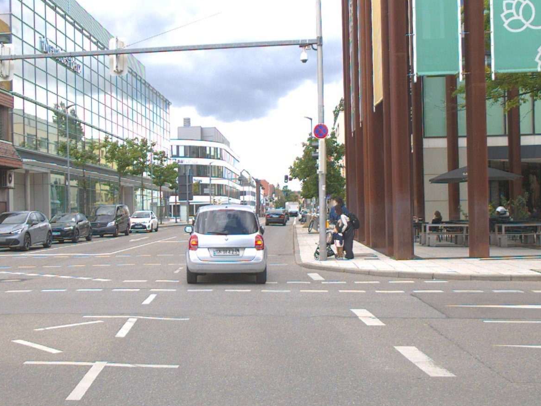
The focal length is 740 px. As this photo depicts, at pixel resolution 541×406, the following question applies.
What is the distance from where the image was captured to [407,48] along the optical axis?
19900 mm

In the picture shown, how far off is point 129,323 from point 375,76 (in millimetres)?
17613

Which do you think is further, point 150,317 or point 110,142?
point 110,142

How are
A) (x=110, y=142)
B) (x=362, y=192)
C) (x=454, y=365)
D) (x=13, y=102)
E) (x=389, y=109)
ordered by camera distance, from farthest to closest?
(x=110, y=142) → (x=13, y=102) → (x=362, y=192) → (x=389, y=109) → (x=454, y=365)

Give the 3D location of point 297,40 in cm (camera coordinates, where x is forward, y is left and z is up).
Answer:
(2061, -73, 425)

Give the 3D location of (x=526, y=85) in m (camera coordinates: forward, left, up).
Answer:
(28.63, -9.60, 4.21)

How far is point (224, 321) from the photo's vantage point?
10.0 m

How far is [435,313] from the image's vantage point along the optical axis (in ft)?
36.2

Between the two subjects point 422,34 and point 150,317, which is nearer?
point 150,317

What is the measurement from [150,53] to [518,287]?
11.7 metres

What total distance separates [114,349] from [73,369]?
1.05 metres

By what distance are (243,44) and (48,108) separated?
3745 cm

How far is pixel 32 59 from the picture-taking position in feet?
67.7

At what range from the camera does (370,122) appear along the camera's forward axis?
85.0ft

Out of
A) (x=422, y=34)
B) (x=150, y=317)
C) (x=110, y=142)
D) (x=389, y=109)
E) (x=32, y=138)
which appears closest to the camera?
(x=150, y=317)

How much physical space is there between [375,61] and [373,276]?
11.0m

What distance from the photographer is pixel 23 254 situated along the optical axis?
26.3 metres

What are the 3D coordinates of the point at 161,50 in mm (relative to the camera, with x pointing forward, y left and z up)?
(20654, 3033, 4059)

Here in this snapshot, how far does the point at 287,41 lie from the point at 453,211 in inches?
674

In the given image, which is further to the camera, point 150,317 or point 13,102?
point 13,102

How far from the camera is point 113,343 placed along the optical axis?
27.1 feet

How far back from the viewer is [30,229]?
94.9 ft

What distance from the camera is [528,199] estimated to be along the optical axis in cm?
4043
